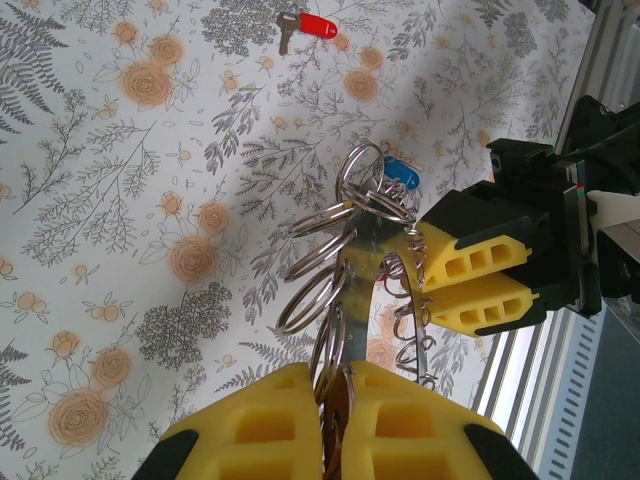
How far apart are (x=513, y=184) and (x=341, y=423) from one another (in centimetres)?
17.8

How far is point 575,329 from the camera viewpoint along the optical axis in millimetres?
448

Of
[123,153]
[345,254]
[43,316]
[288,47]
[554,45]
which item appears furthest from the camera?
[554,45]

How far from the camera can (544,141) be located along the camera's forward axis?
1.625ft

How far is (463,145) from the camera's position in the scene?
456mm

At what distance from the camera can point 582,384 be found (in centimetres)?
43.4

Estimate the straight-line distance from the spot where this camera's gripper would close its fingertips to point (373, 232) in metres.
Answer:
0.046

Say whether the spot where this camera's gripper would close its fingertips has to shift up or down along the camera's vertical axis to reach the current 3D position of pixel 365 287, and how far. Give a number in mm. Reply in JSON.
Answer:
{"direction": "up", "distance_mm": 22}

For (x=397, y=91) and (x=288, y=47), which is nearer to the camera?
(x=288, y=47)

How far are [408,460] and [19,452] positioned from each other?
0.346 m

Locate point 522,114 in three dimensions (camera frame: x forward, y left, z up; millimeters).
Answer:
(494, -255, 161)

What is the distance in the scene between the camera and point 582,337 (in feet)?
1.471

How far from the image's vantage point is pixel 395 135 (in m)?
0.432

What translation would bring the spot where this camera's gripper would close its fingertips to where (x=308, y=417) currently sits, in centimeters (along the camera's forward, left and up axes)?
(-2.6, 0.4, 0.4)

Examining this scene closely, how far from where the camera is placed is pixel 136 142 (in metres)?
0.351

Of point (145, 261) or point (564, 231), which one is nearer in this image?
point (564, 231)

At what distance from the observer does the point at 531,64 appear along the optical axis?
518 millimetres

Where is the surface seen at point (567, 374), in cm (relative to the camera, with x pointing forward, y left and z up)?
(43.2, -27.3, -15.0)

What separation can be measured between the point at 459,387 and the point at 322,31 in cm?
40.4

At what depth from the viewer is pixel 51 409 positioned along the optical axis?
0.960 ft

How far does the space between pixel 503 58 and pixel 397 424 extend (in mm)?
557

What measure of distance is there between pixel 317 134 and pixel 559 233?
268 mm

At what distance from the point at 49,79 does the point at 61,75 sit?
0.010 metres

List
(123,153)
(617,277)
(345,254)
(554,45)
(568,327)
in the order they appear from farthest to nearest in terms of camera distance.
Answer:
(554,45)
(568,327)
(123,153)
(617,277)
(345,254)

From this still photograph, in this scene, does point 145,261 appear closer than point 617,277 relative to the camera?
No

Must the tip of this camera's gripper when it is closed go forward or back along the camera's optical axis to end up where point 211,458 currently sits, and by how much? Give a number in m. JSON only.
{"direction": "back", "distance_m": 0.036}

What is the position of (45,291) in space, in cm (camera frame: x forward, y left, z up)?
(30.7, 22.1, -4.1)
